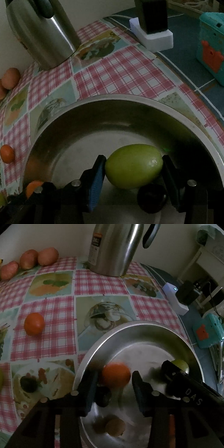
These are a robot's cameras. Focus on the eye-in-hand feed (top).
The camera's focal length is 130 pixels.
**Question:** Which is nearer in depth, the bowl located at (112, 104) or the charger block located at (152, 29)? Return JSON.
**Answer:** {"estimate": "bowl"}

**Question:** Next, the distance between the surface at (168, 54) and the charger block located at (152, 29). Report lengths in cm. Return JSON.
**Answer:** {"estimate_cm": 4.9}

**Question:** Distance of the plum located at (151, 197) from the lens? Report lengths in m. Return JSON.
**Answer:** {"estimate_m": 0.085}

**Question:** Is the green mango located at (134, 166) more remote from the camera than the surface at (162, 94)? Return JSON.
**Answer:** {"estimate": false}

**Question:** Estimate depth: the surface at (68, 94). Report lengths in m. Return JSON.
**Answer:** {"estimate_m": 0.209}

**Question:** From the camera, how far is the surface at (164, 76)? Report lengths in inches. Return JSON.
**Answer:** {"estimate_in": 6.5}

